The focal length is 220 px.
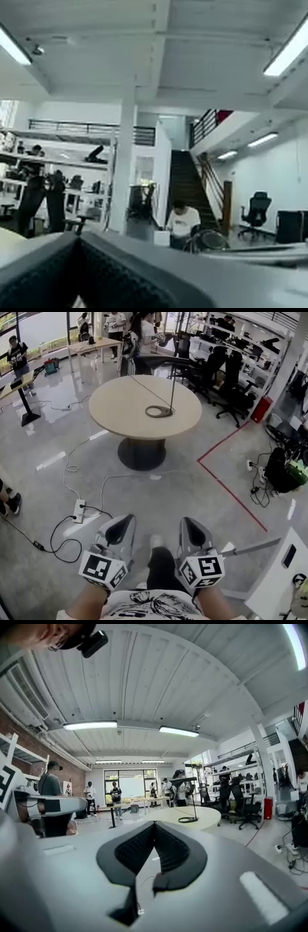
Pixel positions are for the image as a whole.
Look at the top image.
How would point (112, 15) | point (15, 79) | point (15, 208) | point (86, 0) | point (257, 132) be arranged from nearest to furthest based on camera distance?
point (86, 0) < point (112, 15) < point (15, 208) < point (15, 79) < point (257, 132)

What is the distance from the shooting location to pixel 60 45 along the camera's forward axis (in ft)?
7.012

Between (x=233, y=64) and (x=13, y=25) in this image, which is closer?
(x=13, y=25)

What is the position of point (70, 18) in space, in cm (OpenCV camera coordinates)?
(-71.5, -130.3, 173.5)

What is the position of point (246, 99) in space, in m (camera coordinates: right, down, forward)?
(1.429, -0.778, 3.422)

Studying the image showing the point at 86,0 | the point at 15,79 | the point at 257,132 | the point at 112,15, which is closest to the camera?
the point at 86,0

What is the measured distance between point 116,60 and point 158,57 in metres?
0.595

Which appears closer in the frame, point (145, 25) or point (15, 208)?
point (145, 25)

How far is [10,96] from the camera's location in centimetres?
305.2

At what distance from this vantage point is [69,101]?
10.490ft

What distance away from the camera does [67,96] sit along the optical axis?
3152 millimetres

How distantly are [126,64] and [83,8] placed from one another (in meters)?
1.067

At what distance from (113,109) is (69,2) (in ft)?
10.650

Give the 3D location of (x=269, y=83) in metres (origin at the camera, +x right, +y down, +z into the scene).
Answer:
(1.706, -0.936, 3.159)

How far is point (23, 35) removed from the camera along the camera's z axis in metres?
1.863

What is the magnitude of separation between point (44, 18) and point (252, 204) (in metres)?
4.813

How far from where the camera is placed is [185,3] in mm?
1706

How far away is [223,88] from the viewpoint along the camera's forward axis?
3.289 metres

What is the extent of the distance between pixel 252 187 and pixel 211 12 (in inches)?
165.52

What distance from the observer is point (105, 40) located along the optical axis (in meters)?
2.130

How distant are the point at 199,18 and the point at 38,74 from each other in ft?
7.197

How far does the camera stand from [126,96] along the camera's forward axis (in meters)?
3.172

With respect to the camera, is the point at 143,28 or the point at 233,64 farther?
the point at 233,64
